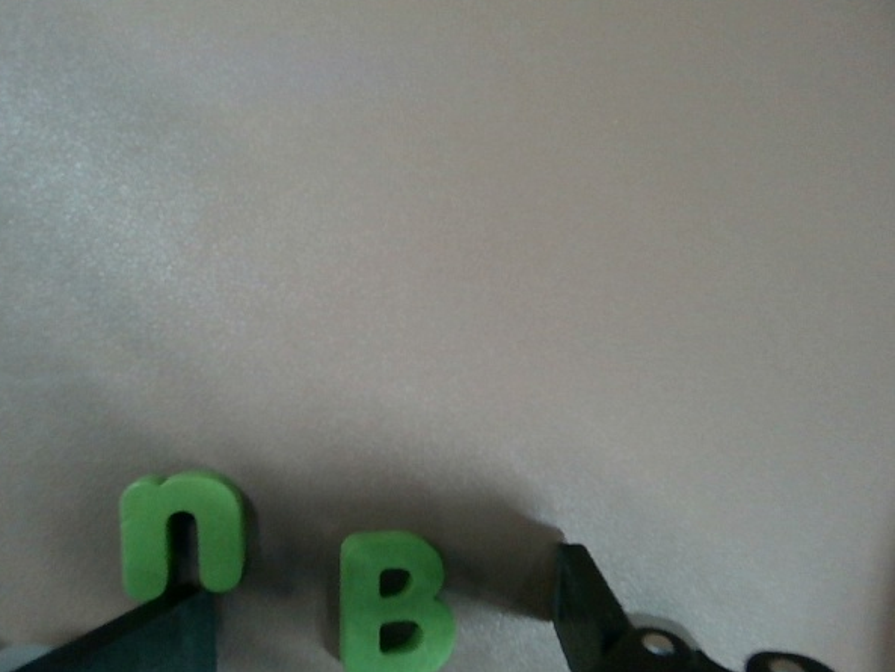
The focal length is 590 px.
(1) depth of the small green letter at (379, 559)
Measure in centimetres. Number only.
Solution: 13.1
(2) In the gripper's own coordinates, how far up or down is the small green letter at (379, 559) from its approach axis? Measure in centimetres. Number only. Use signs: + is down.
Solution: -1.7
